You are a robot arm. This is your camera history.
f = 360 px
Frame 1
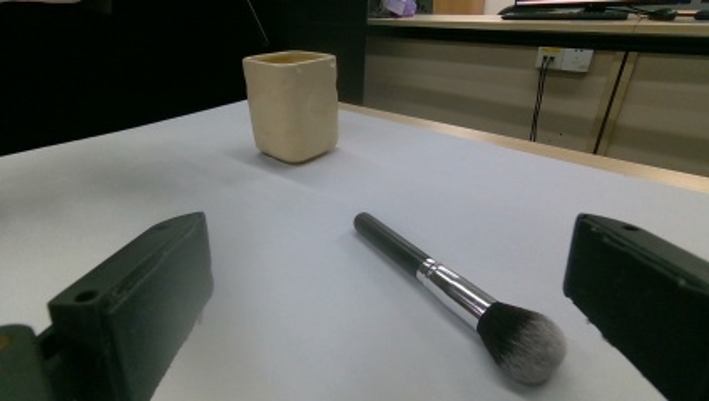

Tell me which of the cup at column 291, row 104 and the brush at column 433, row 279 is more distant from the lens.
My answer is the cup.

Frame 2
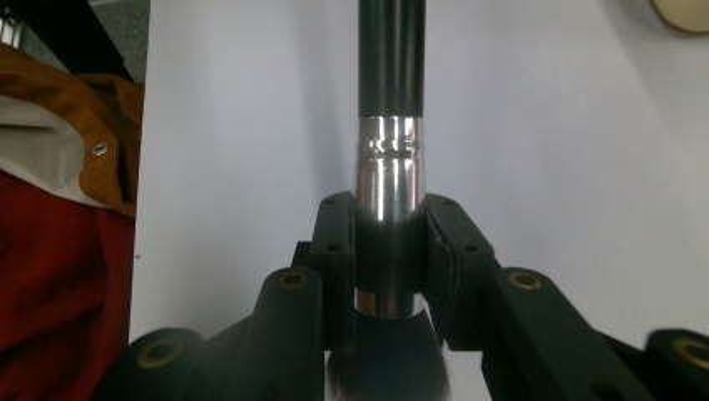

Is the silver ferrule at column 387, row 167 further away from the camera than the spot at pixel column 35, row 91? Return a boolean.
False

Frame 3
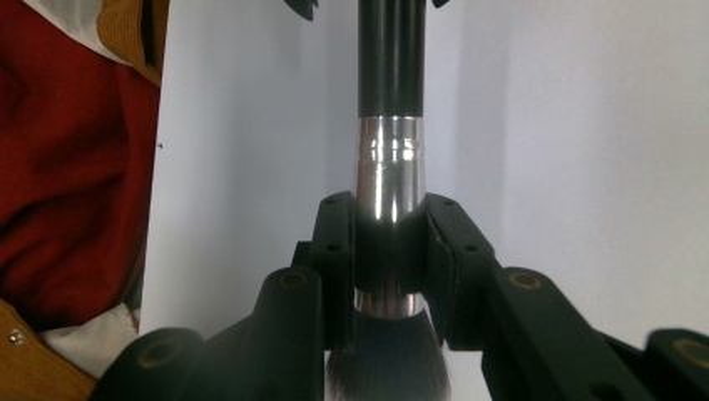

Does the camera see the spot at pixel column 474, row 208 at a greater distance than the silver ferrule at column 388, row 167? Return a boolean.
True

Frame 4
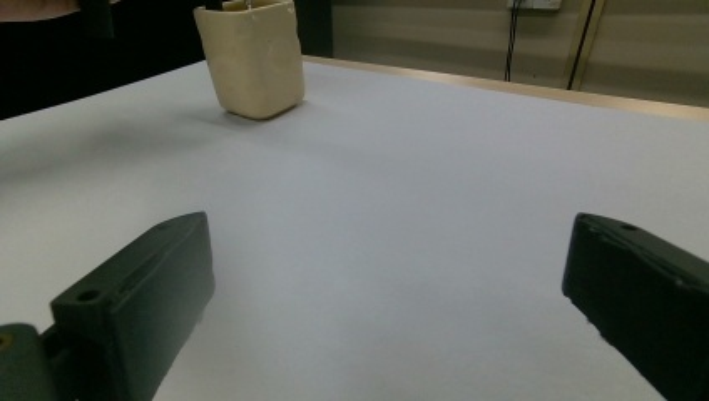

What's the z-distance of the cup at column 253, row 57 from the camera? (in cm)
Close to 35.2 centimeters.

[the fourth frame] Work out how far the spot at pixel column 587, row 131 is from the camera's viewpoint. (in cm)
About 32.4 centimeters from the camera.

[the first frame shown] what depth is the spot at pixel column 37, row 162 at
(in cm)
43.8 centimeters, roughly.

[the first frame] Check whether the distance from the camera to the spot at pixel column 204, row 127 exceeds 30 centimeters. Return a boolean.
True

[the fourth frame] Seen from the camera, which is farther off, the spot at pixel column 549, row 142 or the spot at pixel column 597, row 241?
The spot at pixel column 549, row 142 is further.

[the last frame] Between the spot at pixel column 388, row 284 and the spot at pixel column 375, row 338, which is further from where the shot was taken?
I'd go with the spot at pixel column 388, row 284.

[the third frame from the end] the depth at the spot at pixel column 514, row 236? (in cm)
Looks like 17.5 centimeters.

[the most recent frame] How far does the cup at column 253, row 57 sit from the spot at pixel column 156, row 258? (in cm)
Around 32.5 centimeters.

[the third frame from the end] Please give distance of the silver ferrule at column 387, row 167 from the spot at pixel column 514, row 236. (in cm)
It comes to 12.6 centimeters.

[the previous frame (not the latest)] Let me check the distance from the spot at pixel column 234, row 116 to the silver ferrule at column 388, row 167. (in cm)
Approximately 11.1 centimeters.

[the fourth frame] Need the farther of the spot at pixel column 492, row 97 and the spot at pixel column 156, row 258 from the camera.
The spot at pixel column 492, row 97 is further away.

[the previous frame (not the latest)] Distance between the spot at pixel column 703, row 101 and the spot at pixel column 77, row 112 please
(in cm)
The distance is about 30.3 centimeters.

